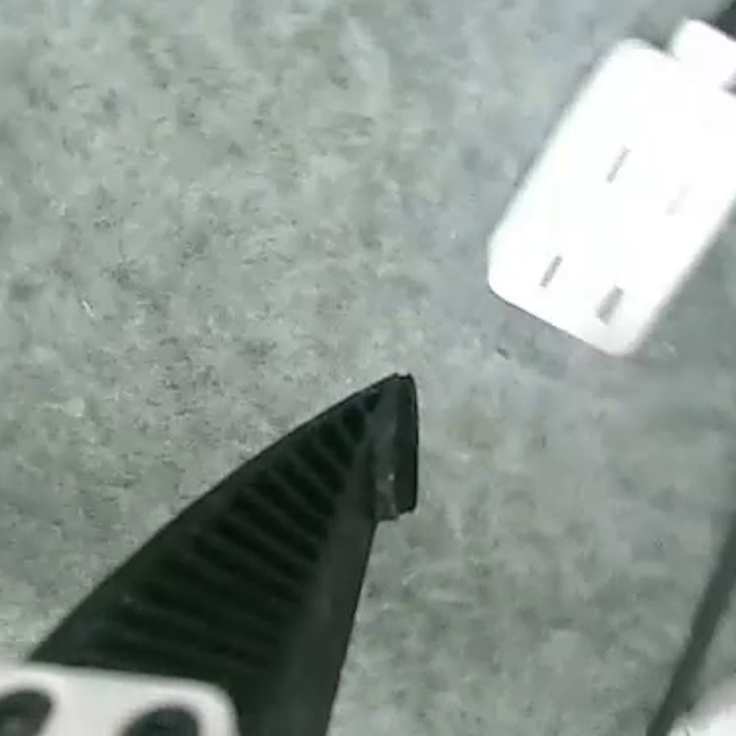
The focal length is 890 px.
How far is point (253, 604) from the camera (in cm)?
8.8
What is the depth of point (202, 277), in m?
0.190
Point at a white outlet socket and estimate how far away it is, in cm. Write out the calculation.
Pixel: (626, 196)
Opposite edges: (548, 323), (727, 37)
Apparent size = √((727 − 548)² + (323 − 37)²) = 337 px
Real size ≈ 5.8 cm
Depth = focal length × real size ÷ apparent size = 890 × 5.8 ÷ 337 = 15.3 cm
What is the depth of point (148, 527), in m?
0.226
